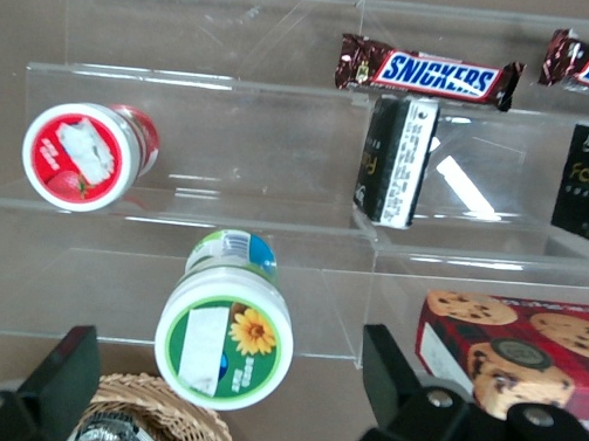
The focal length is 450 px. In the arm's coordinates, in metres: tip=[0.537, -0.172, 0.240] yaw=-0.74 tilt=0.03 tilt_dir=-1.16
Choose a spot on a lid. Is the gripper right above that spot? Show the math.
Lid: at (80, 151)
Where the gripper would land: (234, 304)
Offset right in the image ≈ -0.076 m
Offset up in the image ≈ 0.057 m
Image right, in the arm's axes = (cos(yaw), sin(yaw)) = (cos(-0.74), sin(-0.74)) = (0.738, -0.674)
Image up, in the arm's axes = (-sin(yaw), cos(yaw)) = (0.674, 0.738)
Move = offset right × image right + offset up × image up = -0.076 × (0.738, -0.674) + 0.057 × (0.674, 0.738) = (-0.018, 0.093) m
Goal = tip + move = (0.537, -0.172) + (-0.018, 0.093) = (0.519, -0.079) m
Length of the move = √((-0.018)² + 0.093²) = 0.095 m
Lined up (within 0.02 m)? 0.095 ≥ 0.02, so no
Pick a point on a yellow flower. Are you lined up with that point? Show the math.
Yellow flower: at (251, 331)
Where the gripper would land: (234, 304)
Offset right in the image ≈ 0.007 m
Offset up in the image ≈ -0.012 m
Image right, in the arm's axes = (cos(yaw), sin(yaw)) = (cos(-0.74), sin(-0.74)) = (0.738, -0.674)
Image up, in the arm's axes = (-sin(yaw), cos(yaw)) = (0.674, 0.738)
Move = offset right × image right + offset up × image up = 0.007 × (0.738, -0.674) + (-0.012) × (0.674, 0.738) = (-0.003, -0.014) m
Goal = tip + move = (0.537, -0.172) + (-0.003, -0.014) = (0.534, -0.186) m
Length of the move = √((-0.003)² + (-0.014)²) = 0.014 m
Lined up (within 0.02 m)? 0.014 < 0.02, so yes
